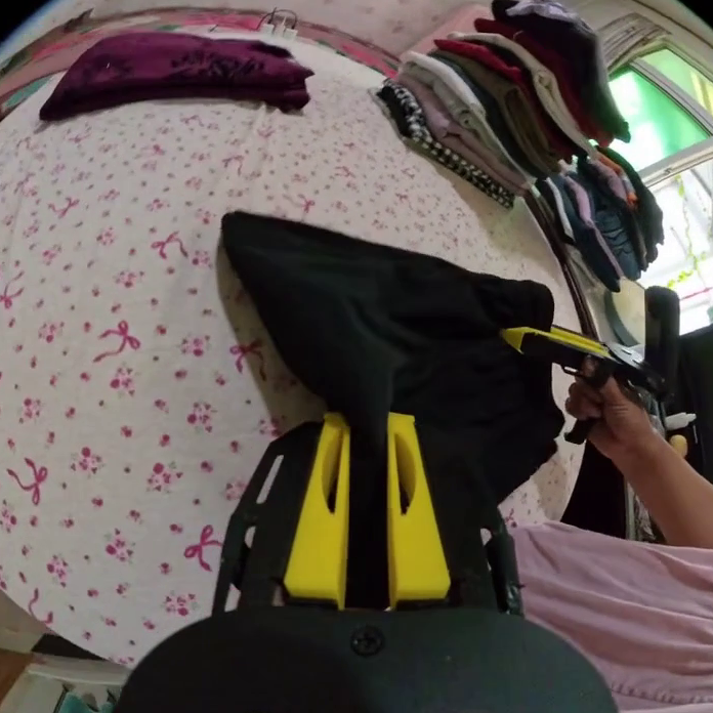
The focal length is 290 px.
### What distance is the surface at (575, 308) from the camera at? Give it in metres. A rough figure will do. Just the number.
0.86

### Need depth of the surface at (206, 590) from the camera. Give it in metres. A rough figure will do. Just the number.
0.16

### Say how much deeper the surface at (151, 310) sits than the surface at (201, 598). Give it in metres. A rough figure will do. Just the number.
0.07

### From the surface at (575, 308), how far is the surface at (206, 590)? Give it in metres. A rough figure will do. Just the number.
1.20

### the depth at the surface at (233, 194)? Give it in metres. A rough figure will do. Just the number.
0.31

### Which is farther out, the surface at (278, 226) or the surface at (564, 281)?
surface at (564, 281)

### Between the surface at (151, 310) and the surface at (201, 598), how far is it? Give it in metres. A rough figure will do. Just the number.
0.25

